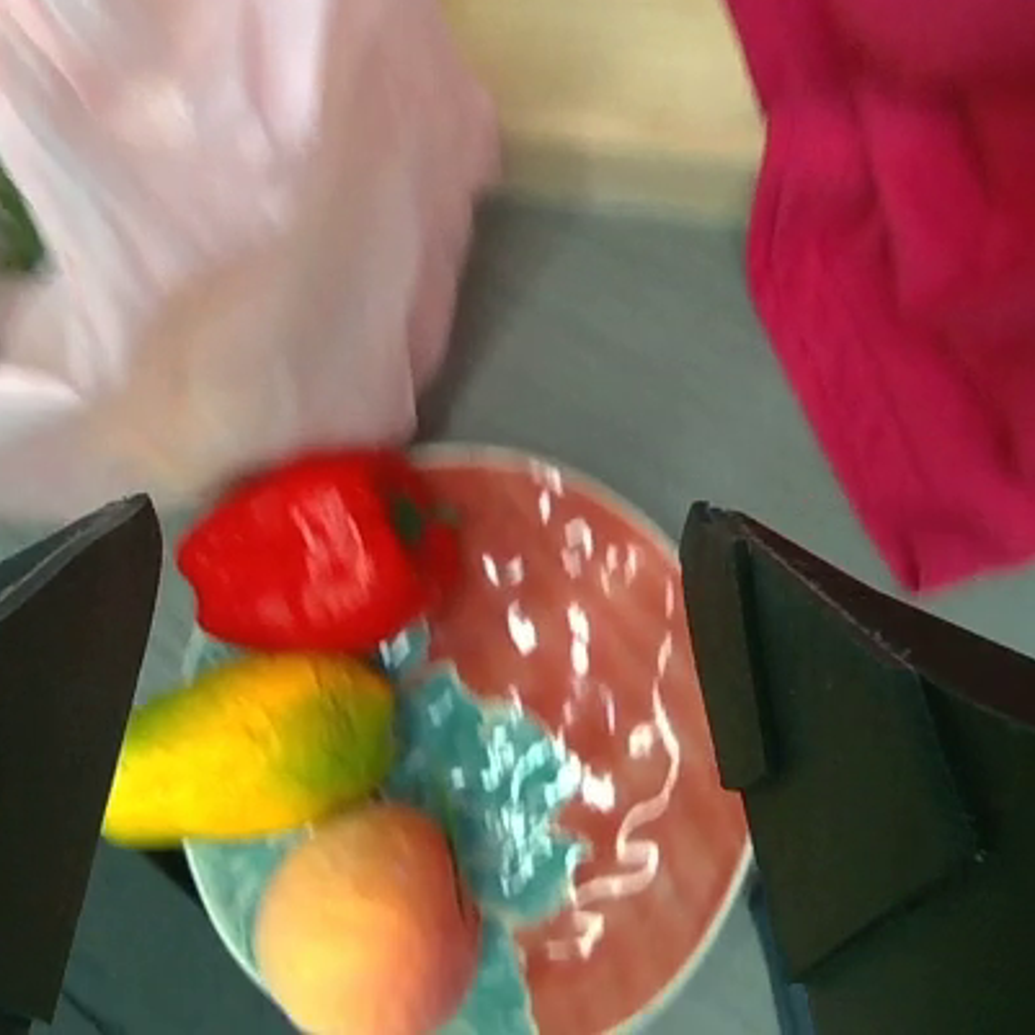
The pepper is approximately 9.3 cm in width.
